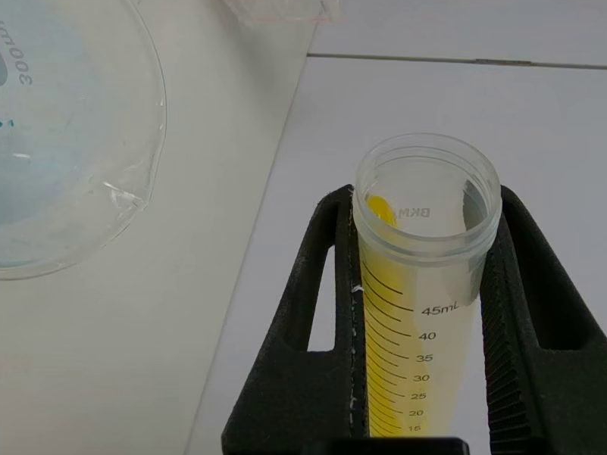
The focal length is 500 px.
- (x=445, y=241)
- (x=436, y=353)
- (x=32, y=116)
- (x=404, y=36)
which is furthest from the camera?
(x=404, y=36)

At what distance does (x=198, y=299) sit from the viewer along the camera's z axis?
0.363 meters

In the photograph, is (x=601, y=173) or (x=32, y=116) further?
(x=601, y=173)

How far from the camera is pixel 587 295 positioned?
0.300 m

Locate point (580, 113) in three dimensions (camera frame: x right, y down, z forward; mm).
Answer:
(205, -84, 339)

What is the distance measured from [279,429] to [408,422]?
0.275 feet

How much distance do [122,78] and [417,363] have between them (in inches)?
8.81

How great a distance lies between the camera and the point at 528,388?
7.3cm

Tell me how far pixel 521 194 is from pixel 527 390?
0.295 m

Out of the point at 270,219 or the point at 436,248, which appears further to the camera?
the point at 270,219

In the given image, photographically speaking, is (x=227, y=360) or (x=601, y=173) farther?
(x=227, y=360)

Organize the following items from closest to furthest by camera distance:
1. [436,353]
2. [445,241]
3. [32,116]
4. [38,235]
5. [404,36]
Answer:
[445,241] → [436,353] → [32,116] → [38,235] → [404,36]

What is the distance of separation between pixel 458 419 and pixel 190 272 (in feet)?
0.662

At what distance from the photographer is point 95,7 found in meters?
0.253

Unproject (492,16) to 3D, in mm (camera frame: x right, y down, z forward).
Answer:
(158, -177, 391)

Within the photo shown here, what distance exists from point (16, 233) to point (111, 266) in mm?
60

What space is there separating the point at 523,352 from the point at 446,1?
40.9 centimetres

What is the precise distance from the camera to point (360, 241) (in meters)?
0.111

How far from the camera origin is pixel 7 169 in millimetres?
220

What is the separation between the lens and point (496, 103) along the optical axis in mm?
367

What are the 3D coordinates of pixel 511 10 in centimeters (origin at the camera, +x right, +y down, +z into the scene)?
(17.2, -18.1, 38.7)

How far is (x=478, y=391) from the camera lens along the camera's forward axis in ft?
1.007

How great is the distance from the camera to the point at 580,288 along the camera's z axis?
303mm
